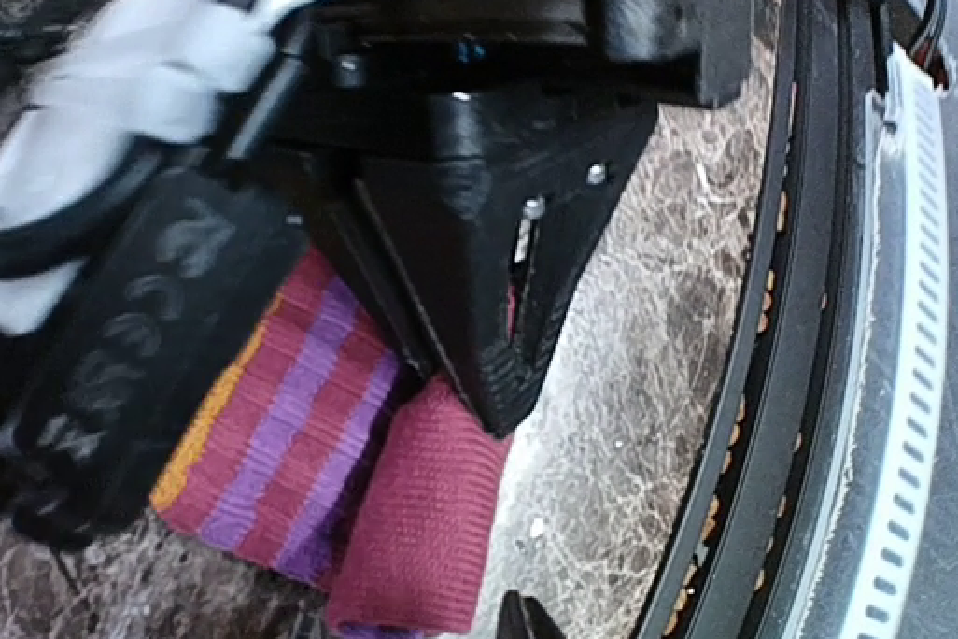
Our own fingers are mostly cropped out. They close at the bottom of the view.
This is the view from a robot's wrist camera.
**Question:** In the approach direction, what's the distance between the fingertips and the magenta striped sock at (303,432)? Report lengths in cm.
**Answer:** 5.1cm

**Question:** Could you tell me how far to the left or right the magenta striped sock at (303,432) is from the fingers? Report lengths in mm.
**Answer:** 22mm left

